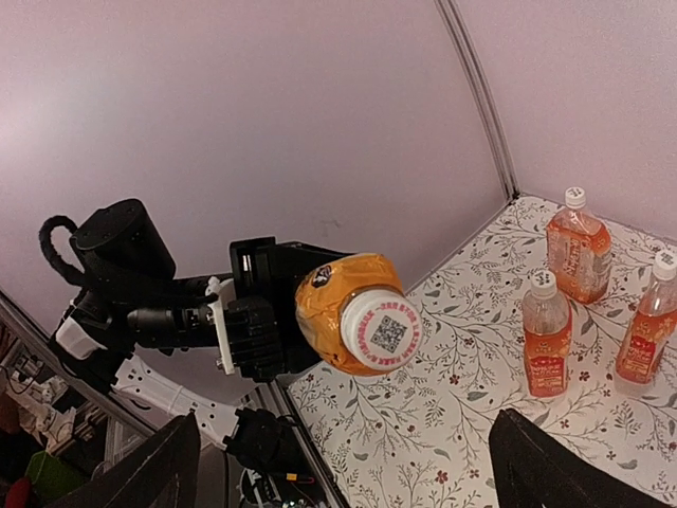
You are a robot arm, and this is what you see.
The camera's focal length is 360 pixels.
Relative to the claw's center line in the wrist camera, how far up or down is the white cap at pixel <382, 325>?
up by 0.8 cm
Side offset from my fingertips to the white cap at pixel <382, 325>?
right by 1.4 cm
Ignoring left-right and up-down, how far ahead of the fingers along the gripper's pointing direction is the white cap at pixel <382, 325>?
approximately 4.3 cm
